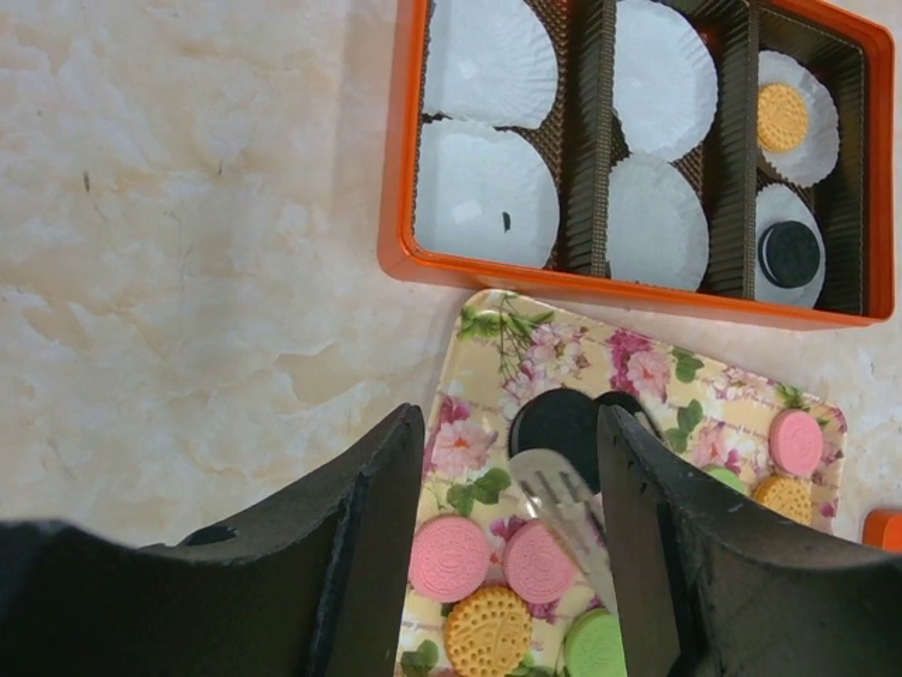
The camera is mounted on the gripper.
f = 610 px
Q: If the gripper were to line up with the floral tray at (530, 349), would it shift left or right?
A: Right
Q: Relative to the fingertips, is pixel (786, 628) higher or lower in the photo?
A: Lower
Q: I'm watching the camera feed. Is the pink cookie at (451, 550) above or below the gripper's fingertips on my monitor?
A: Below
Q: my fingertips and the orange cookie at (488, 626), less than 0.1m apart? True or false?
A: False
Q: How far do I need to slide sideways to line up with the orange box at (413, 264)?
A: 0.05m to the left
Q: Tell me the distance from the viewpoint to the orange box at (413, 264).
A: Approximately 0.29m
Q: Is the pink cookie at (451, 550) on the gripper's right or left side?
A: Left
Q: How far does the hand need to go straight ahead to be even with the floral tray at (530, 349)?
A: Approximately 0.14m
